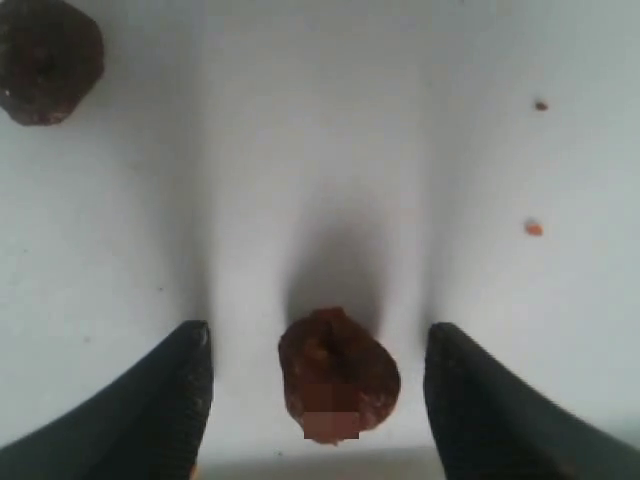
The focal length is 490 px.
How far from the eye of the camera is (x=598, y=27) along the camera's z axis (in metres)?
0.14

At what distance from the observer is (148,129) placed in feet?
0.41

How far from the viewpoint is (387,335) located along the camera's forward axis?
0.435 feet

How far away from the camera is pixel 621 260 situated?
138mm

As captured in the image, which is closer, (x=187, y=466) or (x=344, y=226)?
(x=187, y=466)

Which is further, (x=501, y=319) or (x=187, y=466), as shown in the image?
(x=501, y=319)

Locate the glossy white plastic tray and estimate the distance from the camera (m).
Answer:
[300,150], 0.130 m

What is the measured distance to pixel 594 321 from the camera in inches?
5.41

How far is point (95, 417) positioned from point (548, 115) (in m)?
0.13

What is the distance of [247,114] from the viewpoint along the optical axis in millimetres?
128

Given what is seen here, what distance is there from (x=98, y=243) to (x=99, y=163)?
20 mm

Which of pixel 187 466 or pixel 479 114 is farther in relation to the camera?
pixel 479 114

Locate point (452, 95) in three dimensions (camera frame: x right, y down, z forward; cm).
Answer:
(3.6, -3.4, 13.3)

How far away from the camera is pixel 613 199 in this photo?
5.41 inches

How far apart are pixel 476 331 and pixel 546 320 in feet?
0.07

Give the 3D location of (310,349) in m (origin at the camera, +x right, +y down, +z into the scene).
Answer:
(-0.002, 0.030, 0.114)

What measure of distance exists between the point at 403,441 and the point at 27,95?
12.4cm

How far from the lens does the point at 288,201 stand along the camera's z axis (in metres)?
0.13
